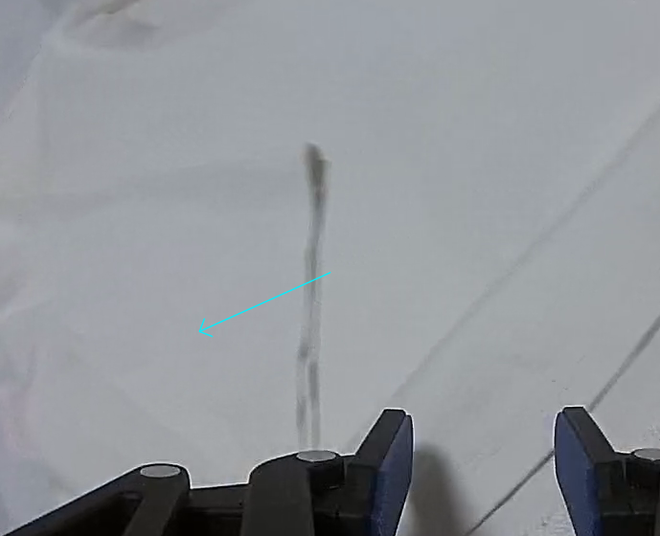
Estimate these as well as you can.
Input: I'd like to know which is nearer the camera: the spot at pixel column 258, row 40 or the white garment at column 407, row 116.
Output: The white garment at column 407, row 116
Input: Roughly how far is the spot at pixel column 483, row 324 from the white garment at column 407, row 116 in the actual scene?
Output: 9.7 cm
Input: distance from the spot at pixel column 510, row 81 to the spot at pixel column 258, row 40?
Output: 12.8 cm
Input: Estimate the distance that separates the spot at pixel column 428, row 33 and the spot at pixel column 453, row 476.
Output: 19.1 cm
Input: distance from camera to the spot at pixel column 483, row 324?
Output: 22.1 cm
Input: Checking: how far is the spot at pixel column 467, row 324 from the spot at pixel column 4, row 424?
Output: 18.8 cm
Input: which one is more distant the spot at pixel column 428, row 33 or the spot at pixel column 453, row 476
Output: The spot at pixel column 428, row 33
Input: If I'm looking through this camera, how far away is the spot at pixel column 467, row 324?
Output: 22.3 cm
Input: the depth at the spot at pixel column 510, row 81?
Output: 27.0 cm
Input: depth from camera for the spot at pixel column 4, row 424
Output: 26.4 cm
